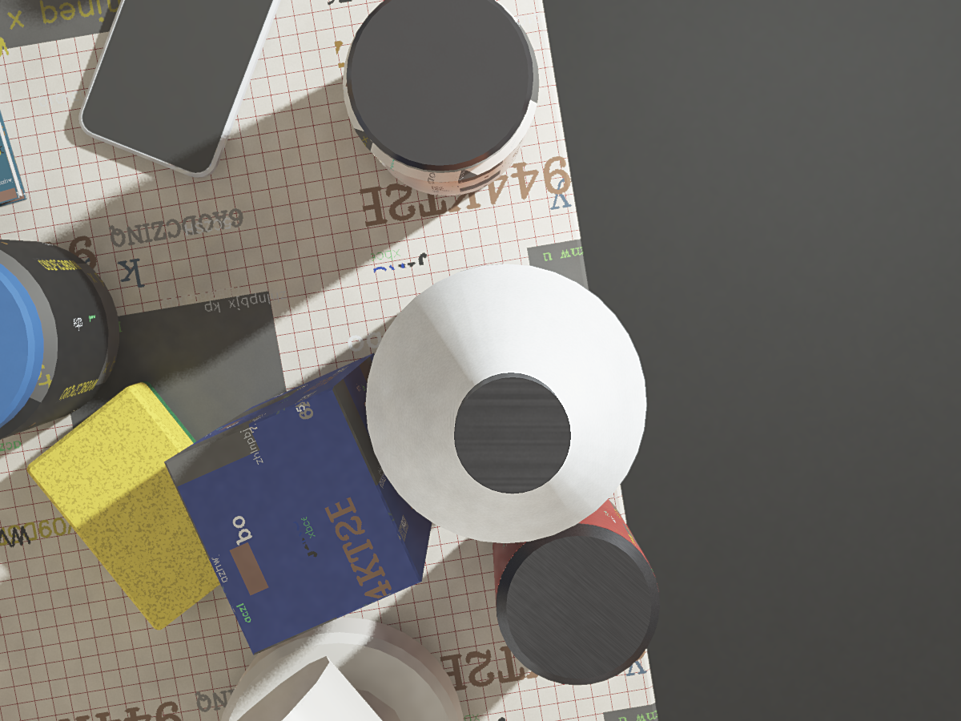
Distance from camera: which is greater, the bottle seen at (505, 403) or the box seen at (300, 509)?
The box.
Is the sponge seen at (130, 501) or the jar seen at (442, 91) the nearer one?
The jar.
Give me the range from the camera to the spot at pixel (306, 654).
63.2cm.
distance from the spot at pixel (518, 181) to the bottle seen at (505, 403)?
32.0cm.
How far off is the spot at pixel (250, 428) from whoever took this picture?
47.2cm.
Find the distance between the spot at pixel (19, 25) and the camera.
64.6cm.
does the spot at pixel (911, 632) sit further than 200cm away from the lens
Nope.
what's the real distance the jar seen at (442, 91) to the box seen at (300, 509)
16.8cm.
